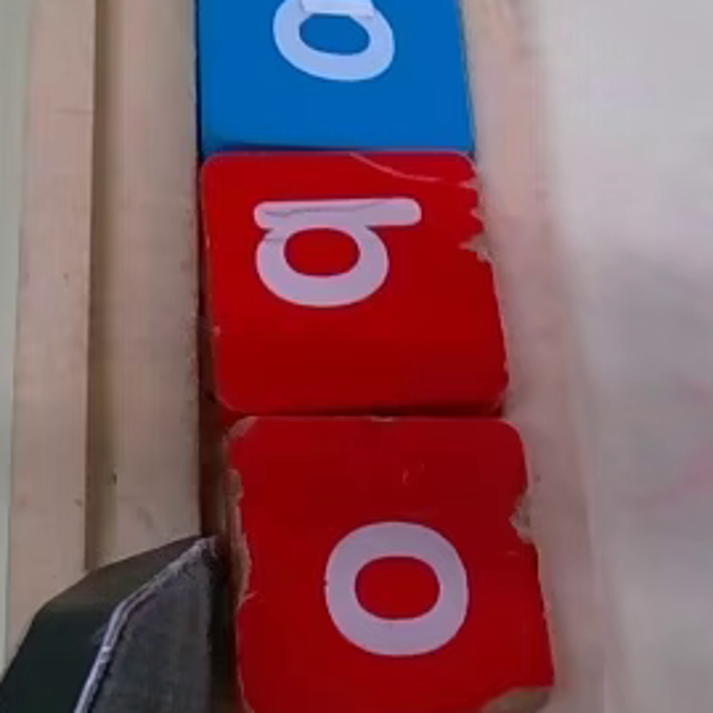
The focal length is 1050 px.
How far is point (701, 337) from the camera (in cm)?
13.2
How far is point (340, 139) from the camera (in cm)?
12.1
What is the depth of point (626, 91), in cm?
14.3
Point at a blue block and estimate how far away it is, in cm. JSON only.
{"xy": [361, 9], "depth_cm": 12.8}
